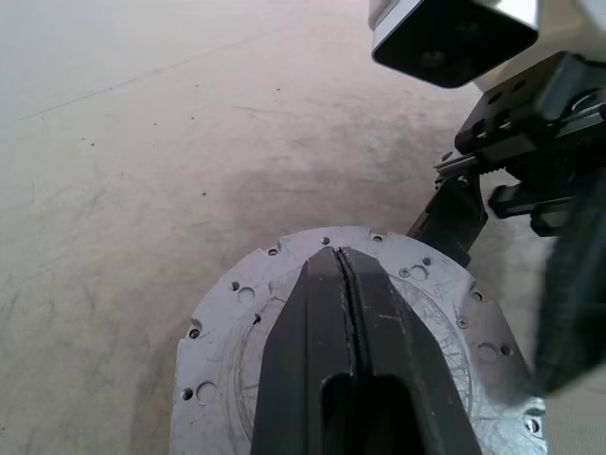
**How far back from the lens is the lid @ (228, 314)?
(A) 1.0 in
(B) 2.0 in
(C) 4.1 in
(D) 8.2 in**
C

**How much distance separates the camera from pixel (45, 176)?
(A) 2.5 in
(B) 10.7 in
(C) 6.6 in
(D) 4.0 in**
C

**Compared with pixel (238, 418), is pixel (287, 187) closer to the camera?
(A) No
(B) Yes**
A

**What depth does the camera see pixel (424, 328) at?
(A) 2.7 in
(B) 1.4 in**
A

**Estimate the camera's range to pixel (263, 295).
(A) 4.2 in
(B) 7.1 in
(C) 11.8 in
(D) 19.6 in**
A

